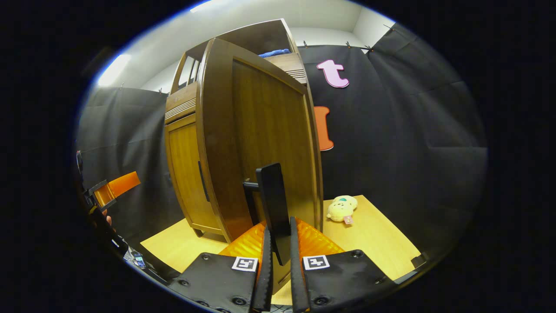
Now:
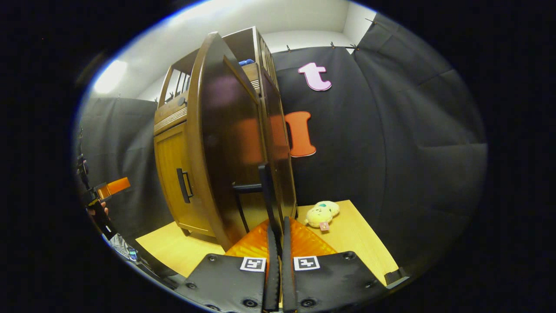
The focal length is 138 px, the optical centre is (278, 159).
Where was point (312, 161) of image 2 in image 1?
[329, 155]
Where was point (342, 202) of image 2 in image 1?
[359, 197]
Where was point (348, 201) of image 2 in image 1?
[362, 196]
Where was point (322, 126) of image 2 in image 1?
[341, 122]
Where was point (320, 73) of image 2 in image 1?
[338, 70]
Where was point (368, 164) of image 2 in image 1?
[381, 161]
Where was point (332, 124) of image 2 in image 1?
[350, 121]
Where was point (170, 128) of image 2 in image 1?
[188, 114]
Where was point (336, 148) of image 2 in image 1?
[353, 144]
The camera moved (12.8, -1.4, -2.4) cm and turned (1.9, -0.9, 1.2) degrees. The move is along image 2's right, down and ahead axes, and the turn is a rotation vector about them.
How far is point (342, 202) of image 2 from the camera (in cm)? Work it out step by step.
Match in image 1: (359, 197)
Lens distortion: too large to triangulate
Depth by eye ≈ 80.9 cm
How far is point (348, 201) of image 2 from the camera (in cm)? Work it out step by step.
Match in image 1: (362, 196)
Lens distortion: too large to triangulate
Depth by eye ≈ 81.5 cm
